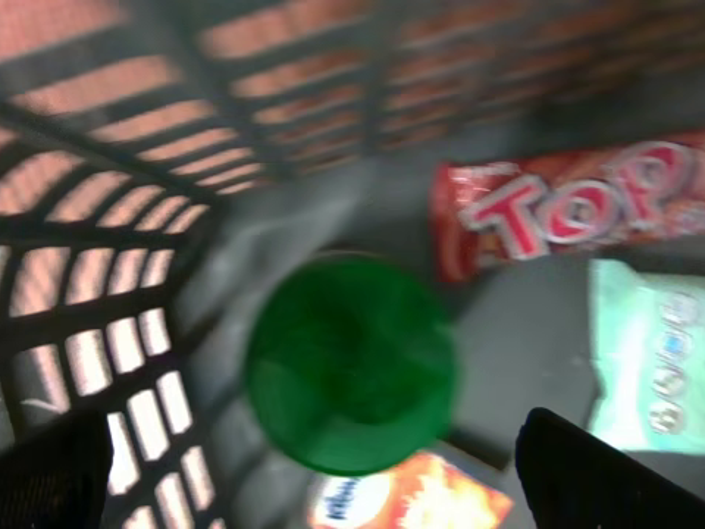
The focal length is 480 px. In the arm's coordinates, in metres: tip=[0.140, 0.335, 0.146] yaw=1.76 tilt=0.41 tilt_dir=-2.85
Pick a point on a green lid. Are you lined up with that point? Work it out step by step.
Green lid: pixel (351, 372)
Spot straight below the gripper: (313, 375)
Offset right in the picture ~ 0.011 m
Offset up in the picture ~ 0.001 m
Picture right, in the arm's axes = (cos(yaw), sin(yaw)) = (cos(1.76), sin(1.76)) = (-0.188, 0.982)
Picture up, in the arm's axes = (-sin(yaw), cos(yaw)) = (-0.982, -0.188)
Move = offset right * picture right + offset up * picture up = 0.011 * (-0.188, 0.982) + 0.001 * (-0.982, -0.188) = (-0.003, 0.011) m
Target = tip + move = (0.140, 0.335) + (-0.003, 0.011) = (0.137, 0.346) m
Distance to move = sqrt((-0.003)**2 + 0.011**2) = 0.011 m
Lined up (within 0.02 m)? 0.011 < 0.02, so yes
